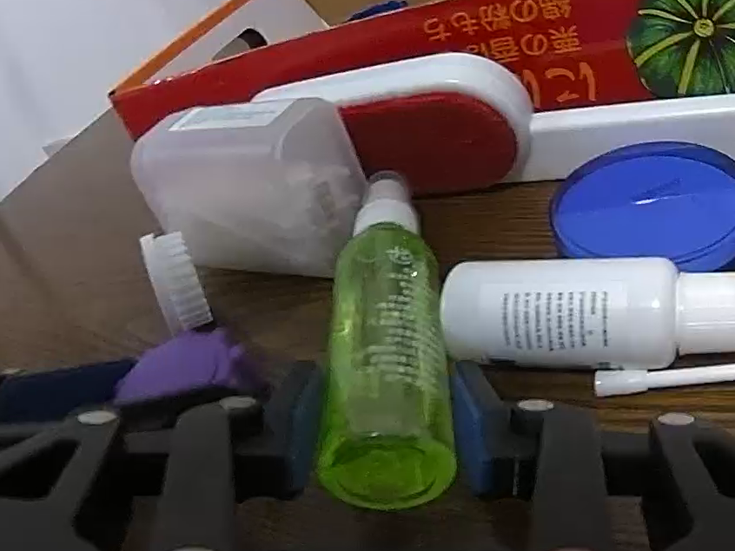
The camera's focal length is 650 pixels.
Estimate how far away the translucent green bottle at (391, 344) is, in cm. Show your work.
True span ≈ 2.7 cm
Edge pixels: (327, 344), (445, 344)
Apparent span = 445 - 327 = 118 px
Depth = focal length · true span / apparent span = 650 · 2.7 / 118 = 14.9 cm
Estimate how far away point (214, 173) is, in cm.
23.2
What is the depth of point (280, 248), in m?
0.234
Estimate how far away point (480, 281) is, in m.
0.168
